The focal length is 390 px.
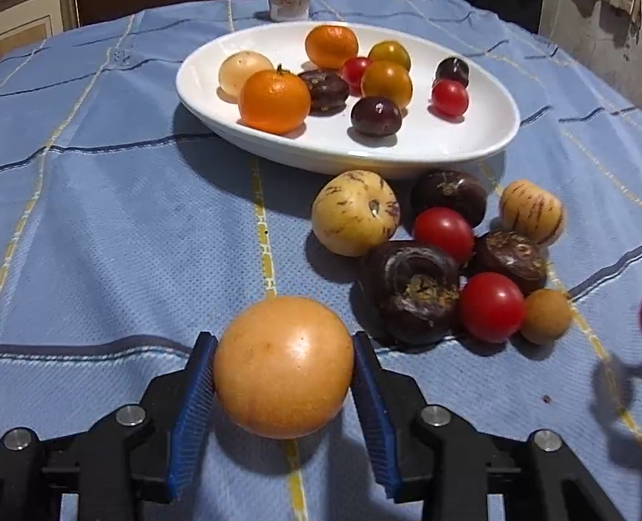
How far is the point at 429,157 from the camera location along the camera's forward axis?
0.597 ft

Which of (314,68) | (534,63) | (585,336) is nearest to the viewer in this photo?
(585,336)

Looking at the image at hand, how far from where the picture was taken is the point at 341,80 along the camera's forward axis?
0.260m

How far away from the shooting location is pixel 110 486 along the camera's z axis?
0.176 feet

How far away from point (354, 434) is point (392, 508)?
0.033 m

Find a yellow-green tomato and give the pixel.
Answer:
[391, 54]

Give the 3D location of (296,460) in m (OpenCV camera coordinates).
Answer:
(-0.007, 0.072, 0.126)

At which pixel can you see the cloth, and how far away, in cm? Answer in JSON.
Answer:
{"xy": [87, 223], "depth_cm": 18.6}

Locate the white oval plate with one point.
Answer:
(488,142)

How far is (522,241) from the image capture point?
175mm

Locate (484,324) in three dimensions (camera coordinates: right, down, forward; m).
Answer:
(0.068, 0.026, 0.148)

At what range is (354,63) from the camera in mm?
276

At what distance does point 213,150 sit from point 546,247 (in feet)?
0.720

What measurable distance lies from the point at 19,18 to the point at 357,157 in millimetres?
1351

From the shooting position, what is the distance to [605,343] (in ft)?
0.531

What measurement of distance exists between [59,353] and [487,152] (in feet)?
0.781

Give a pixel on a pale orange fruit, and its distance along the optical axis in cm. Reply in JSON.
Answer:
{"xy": [282, 366], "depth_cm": 9.8}

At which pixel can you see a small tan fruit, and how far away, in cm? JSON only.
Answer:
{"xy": [546, 316], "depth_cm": 14.9}

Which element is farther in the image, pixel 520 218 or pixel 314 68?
pixel 314 68

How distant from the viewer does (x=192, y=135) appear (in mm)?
249

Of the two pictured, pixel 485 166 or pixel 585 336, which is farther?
pixel 485 166

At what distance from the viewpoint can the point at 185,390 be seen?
8.8cm
